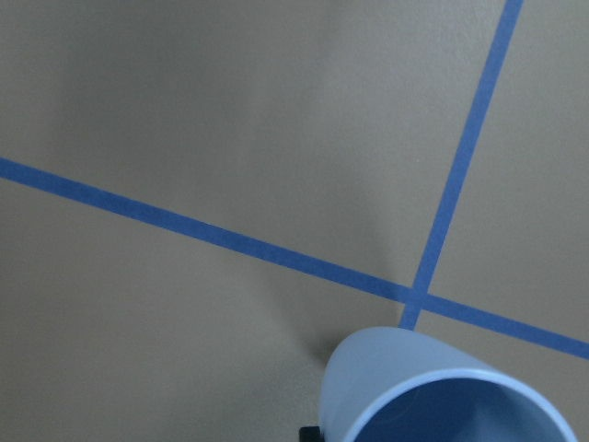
Looking through the camera, point (520, 183) is about 9.9in away.
From the viewpoint of this photo, point (261, 269) is 9.4in away.
The distance from point (151, 226) to point (38, 287) is 2.7in.
The distance from point (394, 56) to point (261, 269) is 5.5in.
